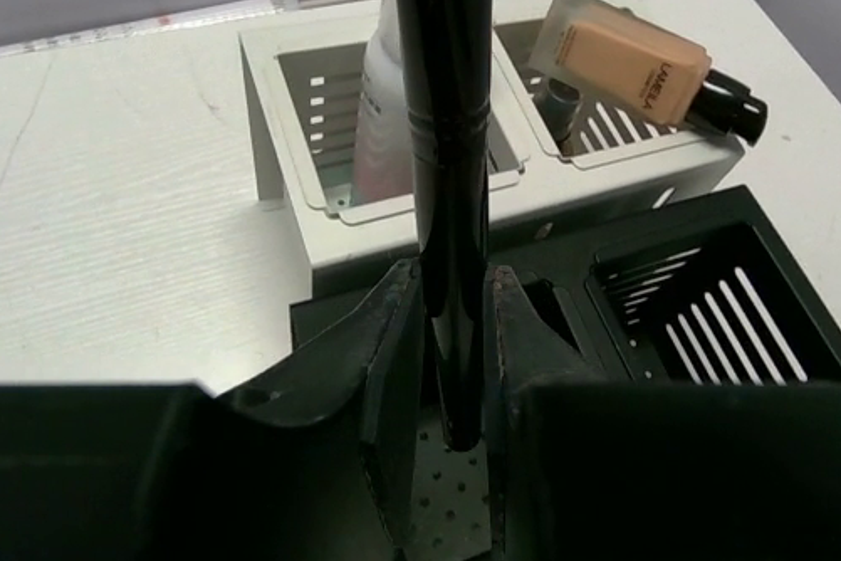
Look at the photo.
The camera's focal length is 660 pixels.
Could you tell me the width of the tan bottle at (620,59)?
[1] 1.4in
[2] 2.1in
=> 1
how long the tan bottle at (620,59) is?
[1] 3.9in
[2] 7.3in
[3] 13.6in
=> 1
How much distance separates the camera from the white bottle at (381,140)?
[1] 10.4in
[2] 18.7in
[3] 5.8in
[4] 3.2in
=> 1
